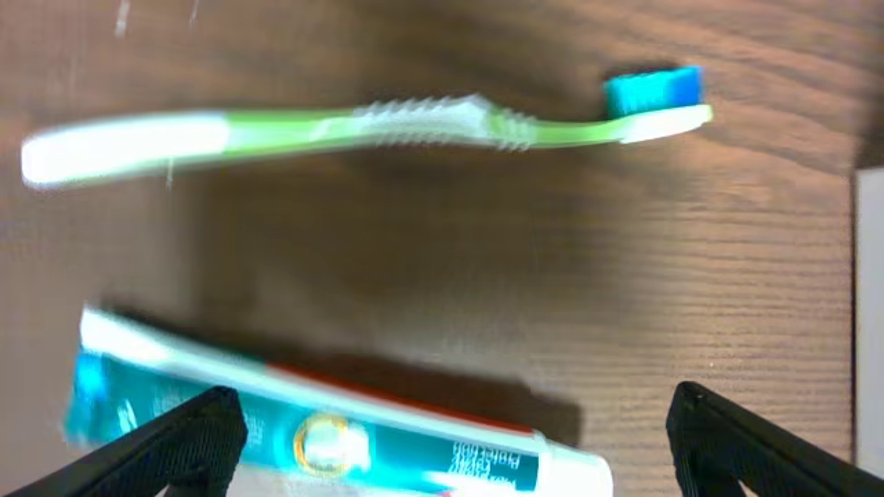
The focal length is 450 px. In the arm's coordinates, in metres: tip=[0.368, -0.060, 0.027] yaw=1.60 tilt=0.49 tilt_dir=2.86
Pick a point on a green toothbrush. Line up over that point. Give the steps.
Green toothbrush: pixel (100, 151)
Going straight down, the gripper lands at: (421, 364)
Offset right in the picture ≈ -0.087 m
Offset up in the picture ≈ 0.060 m
Picture right, in the arm's axes = (cos(yaw), sin(yaw)) = (cos(1.60), sin(1.60)) = (-0.029, 1.000)
Picture up, in the arm's axes = (-sin(yaw), cos(yaw)) = (-1.000, -0.029)
Move = offset right · picture right + offset up · picture up = -0.087 · (-0.029, 1.000) + 0.060 · (-1.000, -0.029) = (-0.057, -0.089) m
Target = tip + move = (0.368, -0.060) + (-0.057, -0.089) = (0.311, -0.149) m
Length of the move = √((-0.057)² + (-0.089)²) = 0.106 m
Already lined up (within 0.02 m)? 0.106 ≥ 0.02, so no
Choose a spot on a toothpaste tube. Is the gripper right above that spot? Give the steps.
Toothpaste tube: pixel (329, 430)
Going straight down, the gripper lands at: (421, 364)
Offset right in the picture ≈ -0.025 m
Offset up in the picture ≈ -0.011 m
Picture right, in the arm's axes = (cos(yaw), sin(yaw)) = (cos(1.60), sin(1.60)) = (-0.029, 1.000)
Picture up, in the arm's axes = (-sin(yaw), cos(yaw)) = (-1.000, -0.029)
Move = offset right · picture right + offset up · picture up = -0.025 · (-0.029, 1.000) + (-0.011) · (-1.000, -0.029) = (0.012, -0.025) m
Target = tip + move = (0.368, -0.060) + (0.012, -0.025) = (0.380, -0.085) m
Length of the move = √(0.012² + (-0.025)²) = 0.028 m
Lined up (within 0.02 m)? 0.028 ≥ 0.02, so no
